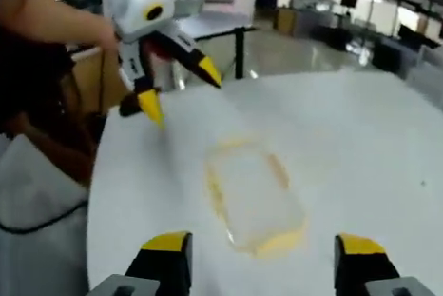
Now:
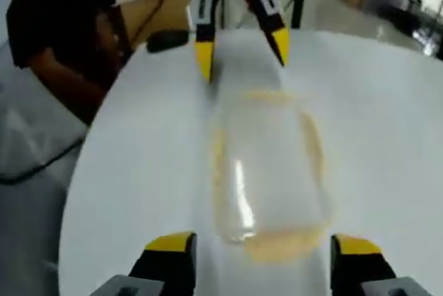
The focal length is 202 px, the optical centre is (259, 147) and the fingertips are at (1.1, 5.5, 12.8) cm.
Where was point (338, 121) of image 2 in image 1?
[293, 151]
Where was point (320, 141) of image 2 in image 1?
[284, 168]
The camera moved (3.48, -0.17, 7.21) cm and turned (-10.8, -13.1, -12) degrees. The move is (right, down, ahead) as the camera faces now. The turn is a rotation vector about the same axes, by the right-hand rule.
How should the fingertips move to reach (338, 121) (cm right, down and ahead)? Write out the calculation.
Same point in image 1: (293, 151)
Lens distortion: small
Without the rotation = (293, 151) rotated by (10.8, 13.1, 12) degrees = (346, 124)
Shift in x = 346 - 338 = 8 px, too small to triangulate
Depth ≈ 24.7 cm
Right of the camera ≈ 10.4 cm
Down from the camera ≈ -3.5 cm
Offset = (right, down, depth) - fingertips = (10.4, -3.5, 24.7) - (1.1, 5.5, 12.8) = (9.3, -9.0, 11.9) cm
Between the fingers? no
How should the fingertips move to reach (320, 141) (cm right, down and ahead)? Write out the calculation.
Same point in image 1: (284, 168)
Lens distortion: too large to triangulate
Depth ≈ 22.6 cm
Right of the camera ≈ 7.1 cm
Down from the camera ≈ -0.8 cm
Offset = (right, down, depth) - fingertips = (7.1, -0.8, 22.6) - (1.1, 5.5, 12.8) = (6.0, -6.3, 9.8) cm
Between the fingers? no
